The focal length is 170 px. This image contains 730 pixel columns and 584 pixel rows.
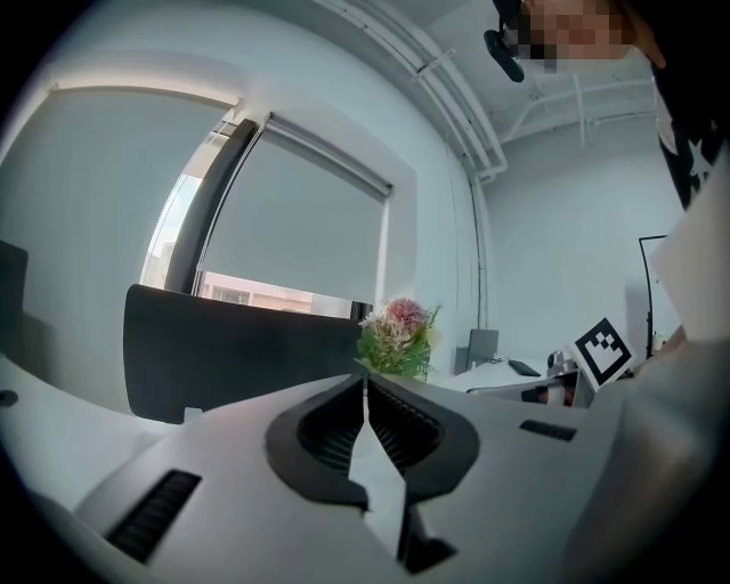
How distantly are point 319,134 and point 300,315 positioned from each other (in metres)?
0.779

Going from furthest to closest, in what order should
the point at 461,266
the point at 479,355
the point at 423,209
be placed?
the point at 461,266 > the point at 479,355 > the point at 423,209

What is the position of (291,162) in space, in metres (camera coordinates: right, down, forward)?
(-0.292, -0.513, 0.557)

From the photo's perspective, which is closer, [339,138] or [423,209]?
[339,138]

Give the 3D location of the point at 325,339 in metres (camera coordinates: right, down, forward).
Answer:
(-0.081, 0.098, 0.341)

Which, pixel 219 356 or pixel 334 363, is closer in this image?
pixel 219 356

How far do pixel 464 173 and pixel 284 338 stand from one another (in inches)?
84.82

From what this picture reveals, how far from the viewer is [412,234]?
2.364 ft

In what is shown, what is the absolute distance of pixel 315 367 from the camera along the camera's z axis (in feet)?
1.063

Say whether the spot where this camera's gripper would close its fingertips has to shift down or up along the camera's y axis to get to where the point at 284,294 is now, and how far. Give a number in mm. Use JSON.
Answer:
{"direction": "up", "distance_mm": 41}

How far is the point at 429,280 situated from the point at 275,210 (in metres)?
0.688

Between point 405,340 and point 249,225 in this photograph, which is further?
point 249,225

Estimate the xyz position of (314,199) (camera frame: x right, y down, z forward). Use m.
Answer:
(-0.202, -0.369, 0.622)

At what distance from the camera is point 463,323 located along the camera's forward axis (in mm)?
1061

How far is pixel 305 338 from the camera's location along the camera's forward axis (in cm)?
31.4

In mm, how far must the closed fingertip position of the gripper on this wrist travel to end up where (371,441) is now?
264

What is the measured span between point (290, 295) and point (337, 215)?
0.389m

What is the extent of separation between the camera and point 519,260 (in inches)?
52.65

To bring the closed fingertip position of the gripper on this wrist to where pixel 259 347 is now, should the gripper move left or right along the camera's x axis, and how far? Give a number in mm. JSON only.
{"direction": "left", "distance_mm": 190}

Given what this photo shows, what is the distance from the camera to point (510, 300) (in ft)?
4.470

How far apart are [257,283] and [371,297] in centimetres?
47.9

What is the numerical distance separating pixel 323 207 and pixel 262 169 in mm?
273

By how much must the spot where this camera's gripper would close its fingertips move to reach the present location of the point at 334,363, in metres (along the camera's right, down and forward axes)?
(-0.073, 0.101, 0.241)

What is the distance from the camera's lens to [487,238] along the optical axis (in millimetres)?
1415

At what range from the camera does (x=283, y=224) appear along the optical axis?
0.546 meters

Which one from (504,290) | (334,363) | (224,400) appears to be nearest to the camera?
(224,400)

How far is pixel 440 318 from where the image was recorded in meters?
0.832
